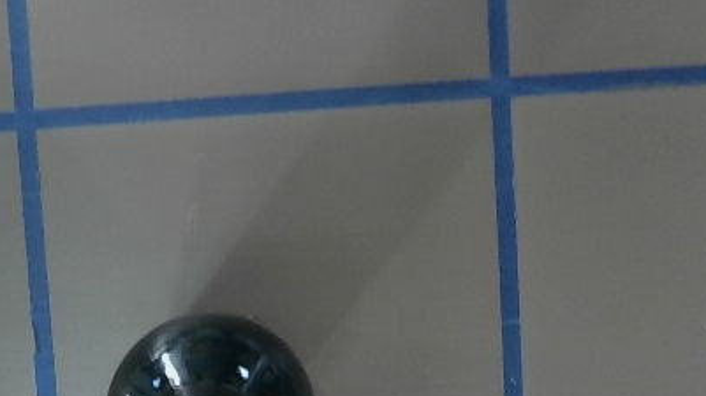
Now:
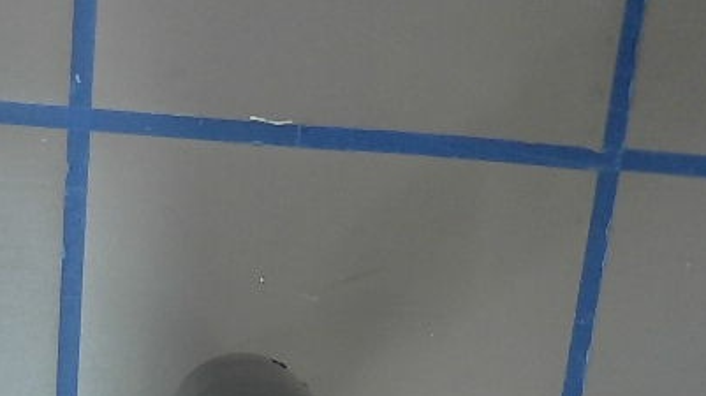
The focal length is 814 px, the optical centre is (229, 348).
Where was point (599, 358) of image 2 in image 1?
out of view
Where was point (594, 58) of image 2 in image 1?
out of view
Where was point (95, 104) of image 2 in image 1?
out of view
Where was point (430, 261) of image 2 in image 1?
out of view
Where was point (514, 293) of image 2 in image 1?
out of view
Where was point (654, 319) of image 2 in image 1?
out of view
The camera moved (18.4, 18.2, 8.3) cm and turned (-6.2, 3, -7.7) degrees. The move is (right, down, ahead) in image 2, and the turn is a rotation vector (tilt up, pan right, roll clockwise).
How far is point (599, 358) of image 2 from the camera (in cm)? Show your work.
Match in image 1: out of view, so can't triangulate
Estimated depth ≈ 38.6 cm
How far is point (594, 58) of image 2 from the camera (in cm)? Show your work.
Match in image 1: out of view, so can't triangulate
Estimated depth ≈ 36.0 cm
